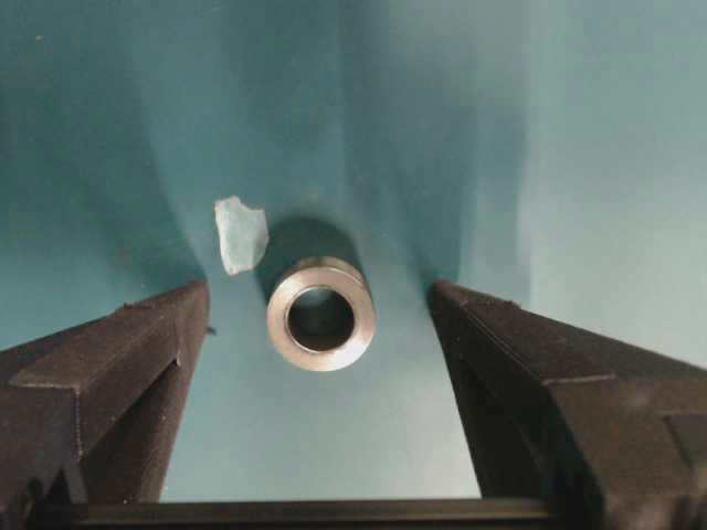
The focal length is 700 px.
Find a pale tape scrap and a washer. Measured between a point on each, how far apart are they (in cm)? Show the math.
Pale tape scrap: pixel (240, 232), depth ≈ 16.8 cm
Washer: pixel (319, 315), depth ≈ 17.0 cm
Gap across the image ≈ 2.8 cm
Depth gap = 17.0 − 16.8 = 0.2 cm
Distance = √(gap across the image² + depth gap²) = √(2.8² + 0.2²) = 2.8 cm
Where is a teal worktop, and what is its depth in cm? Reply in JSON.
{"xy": [573, 166], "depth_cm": 16.6}
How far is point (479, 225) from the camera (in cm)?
16.9
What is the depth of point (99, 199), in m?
0.165
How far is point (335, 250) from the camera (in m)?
0.169
